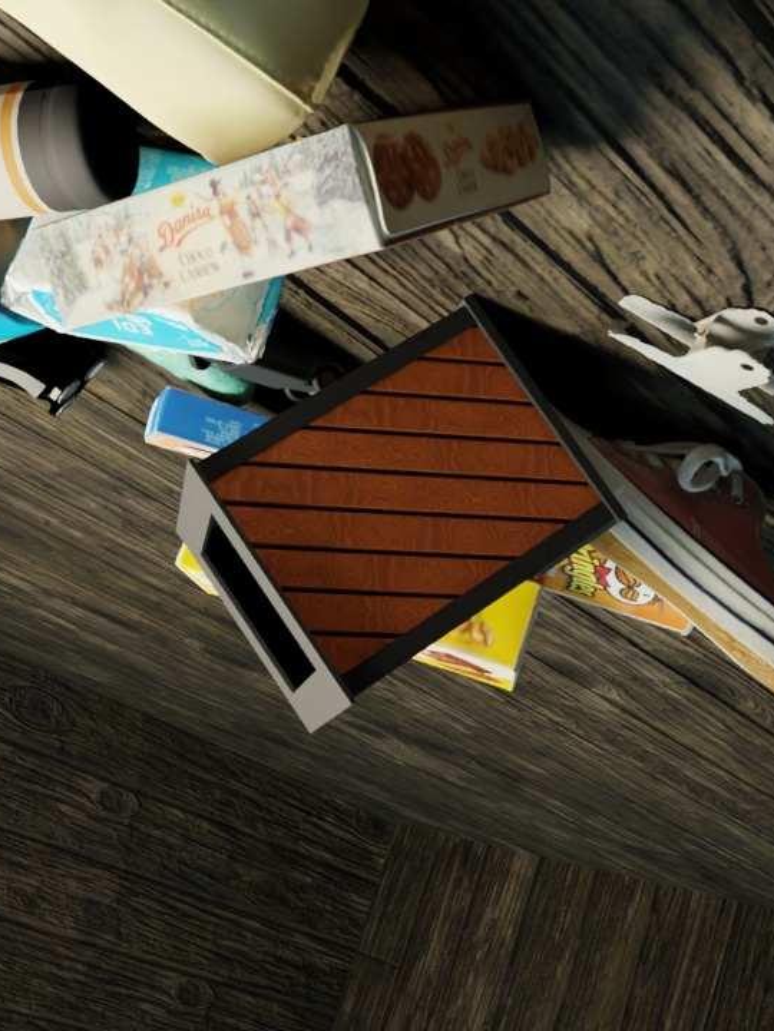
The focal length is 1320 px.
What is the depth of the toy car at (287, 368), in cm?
78.8
